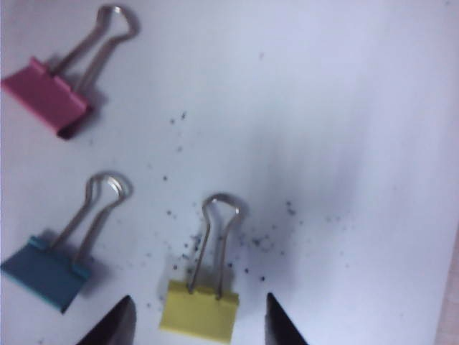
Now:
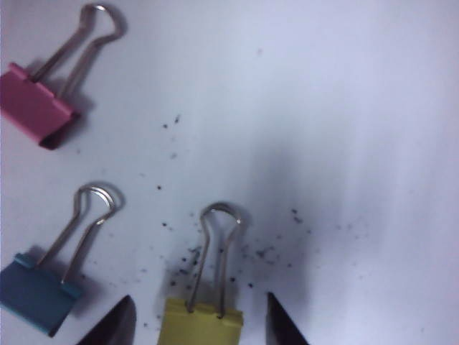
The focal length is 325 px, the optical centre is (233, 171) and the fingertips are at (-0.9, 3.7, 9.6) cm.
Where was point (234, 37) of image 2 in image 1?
[237, 39]
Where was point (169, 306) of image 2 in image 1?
[171, 288]
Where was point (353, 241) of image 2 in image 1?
[340, 231]
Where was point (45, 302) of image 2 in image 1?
[57, 281]
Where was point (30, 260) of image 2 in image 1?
[43, 243]
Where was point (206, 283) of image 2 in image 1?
[206, 267]
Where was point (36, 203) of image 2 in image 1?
[50, 190]
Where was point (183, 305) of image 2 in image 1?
[185, 287]
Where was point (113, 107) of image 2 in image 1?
[125, 102]
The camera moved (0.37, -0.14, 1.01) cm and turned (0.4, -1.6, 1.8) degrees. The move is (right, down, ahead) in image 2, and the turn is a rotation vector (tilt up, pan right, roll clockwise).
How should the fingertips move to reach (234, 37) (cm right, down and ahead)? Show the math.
Same point in image 1: (237, 39)
Lens distortion: small
Without the rotation = (237, 39) rotated by (-0.4, 1.6, -1.8) degrees = (242, 41)
Parallax in x = 242 - 234 = 8 px, too small to triangulate
Estimated depth ≈ 11.1 cm
Right of the camera = (x - centre x) * depth / focal length = (234 - 233) * 11.1 / 325 = 0.0 cm
Down from the camera = (y - centre y) * depth / focal length = (37 - 171) * 11.1 / 325 = -4.6 cm
From the fingertips = (right, down, depth) - fingertips = (0.0, -4.6, 11.1) - (-0.9, 3.7, 9.6) = (0.9, -8.3, 1.5) cm
Would closing now pinch that exact spot? no
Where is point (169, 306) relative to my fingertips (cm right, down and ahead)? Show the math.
Same point in image 1: (171, 288)
Lens distortion: small
Without the rotation = (171, 288) rotated by (-0.4, 1.6, -1.8) degrees = (184, 292)
Parallax in x = 184 - 169 = 15 px
Pixels from centre = 184 - 233 = -49 px
Depth = (focal length * move right - pixels from centre * move ahead) / parallax = (325 * 0.37 - (-49) * 1.01) / 15 = (120.25 - (-49.49)) / 15 = 169.74 / 15 = 11.3 cm
Right of the camera = (x - centre x) * depth / focal length = (169 - 233) * 11.3 / 325 = -2.2 cm
Down from the camera = (y - centre y) * depth / focal length = (306 - 171) * 11.3 / 325 = 4.7 cm
From the fingertips = (right, down, depth) - fingertips = (-2.2, 4.7, 11.3) - (-0.9, 3.7, 9.6) = (-1.3, 1.0, 1.7) cm
Would closing now pinch that exact spot? maybe
